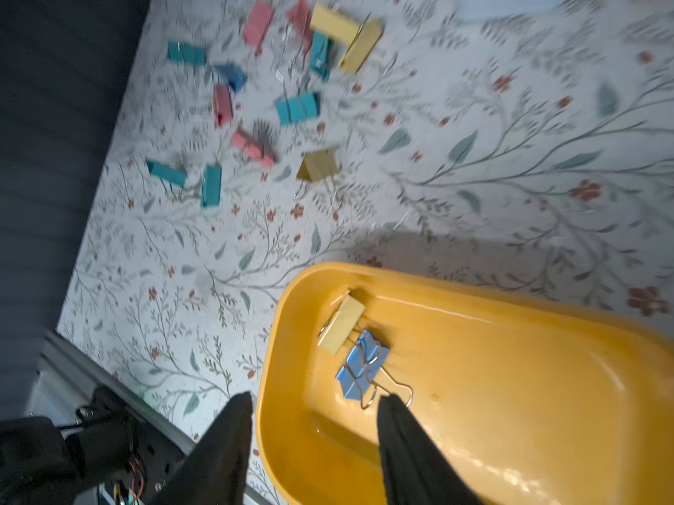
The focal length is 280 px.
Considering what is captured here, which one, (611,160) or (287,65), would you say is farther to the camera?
(287,65)

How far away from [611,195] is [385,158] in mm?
170

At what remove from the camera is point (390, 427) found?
0.278ft

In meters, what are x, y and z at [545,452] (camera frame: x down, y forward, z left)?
(0.125, 0.203, -0.139)

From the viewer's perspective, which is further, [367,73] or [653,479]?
[367,73]

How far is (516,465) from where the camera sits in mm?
208

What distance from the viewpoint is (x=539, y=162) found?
0.767 feet

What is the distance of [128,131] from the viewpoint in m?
0.497

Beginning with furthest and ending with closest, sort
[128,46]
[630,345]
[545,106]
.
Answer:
[128,46], [545,106], [630,345]

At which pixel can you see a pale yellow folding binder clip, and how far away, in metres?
[341, 323], 0.251 metres

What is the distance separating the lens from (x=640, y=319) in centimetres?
19.8

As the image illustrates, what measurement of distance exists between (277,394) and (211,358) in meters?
0.145

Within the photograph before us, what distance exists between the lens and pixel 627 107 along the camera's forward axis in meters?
0.218

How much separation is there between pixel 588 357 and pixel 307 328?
203 mm

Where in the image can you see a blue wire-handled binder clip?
(360, 368)

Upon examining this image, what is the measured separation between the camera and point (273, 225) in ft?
1.079

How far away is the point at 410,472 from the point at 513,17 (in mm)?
336

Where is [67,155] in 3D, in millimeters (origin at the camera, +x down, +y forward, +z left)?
(-163, 475, 487)

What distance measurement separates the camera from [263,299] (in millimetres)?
317
